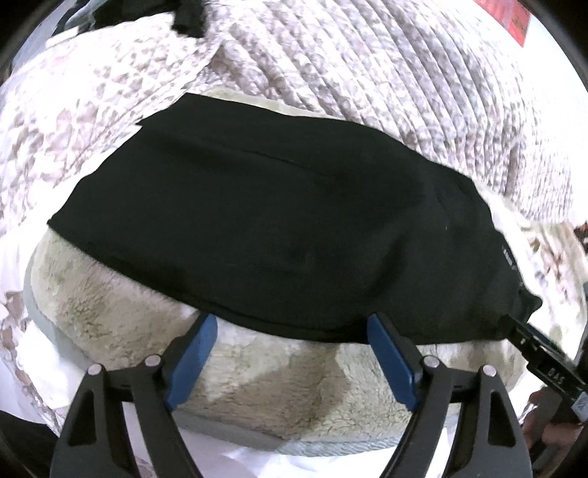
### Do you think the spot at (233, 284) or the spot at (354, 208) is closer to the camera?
the spot at (233, 284)

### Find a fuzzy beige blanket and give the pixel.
(110, 294)

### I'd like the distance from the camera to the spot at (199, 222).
15 cm

